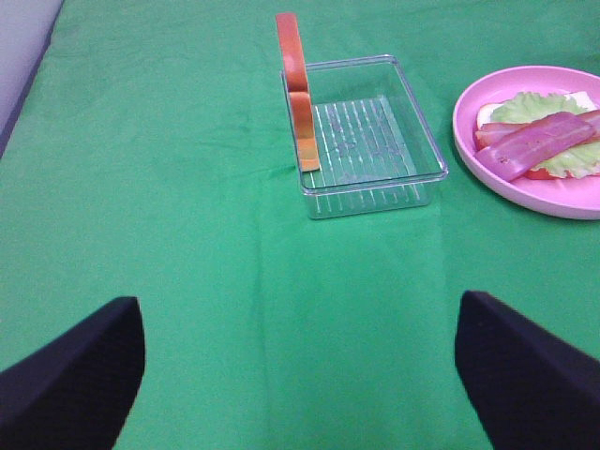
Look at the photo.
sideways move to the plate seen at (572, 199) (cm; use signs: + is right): 26
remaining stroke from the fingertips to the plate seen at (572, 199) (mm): 307
